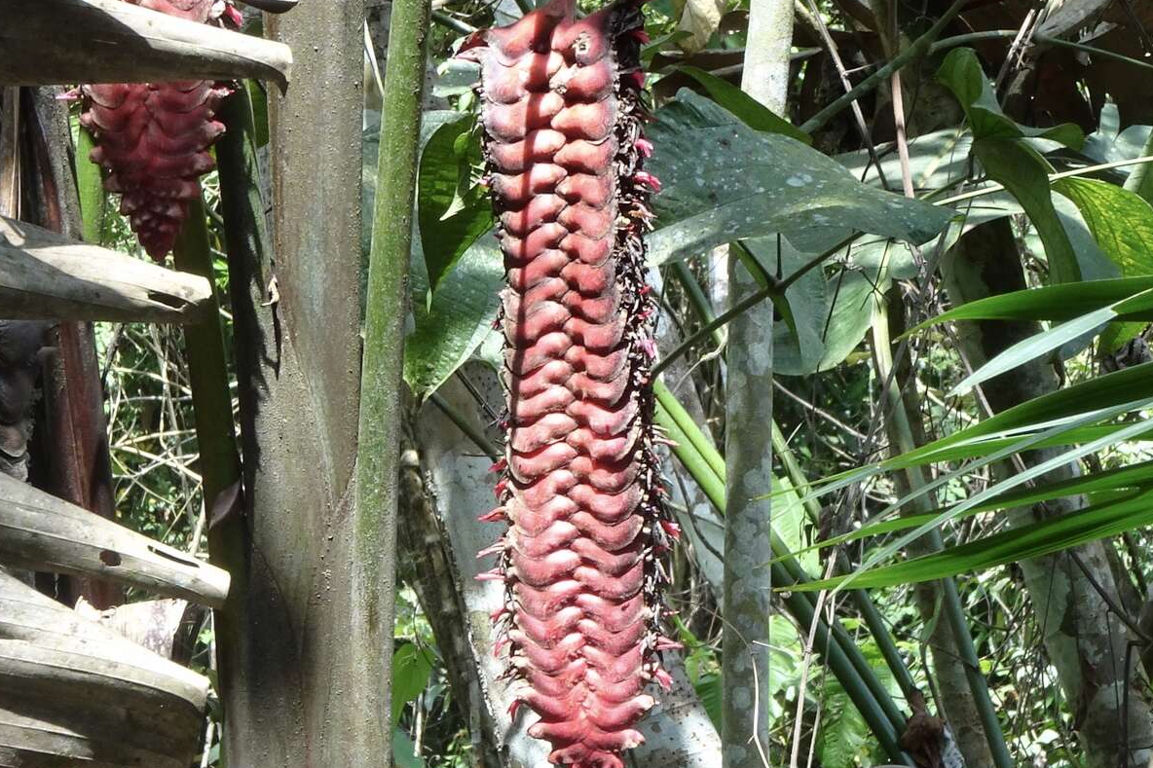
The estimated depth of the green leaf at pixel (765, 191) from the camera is 1.78 m.
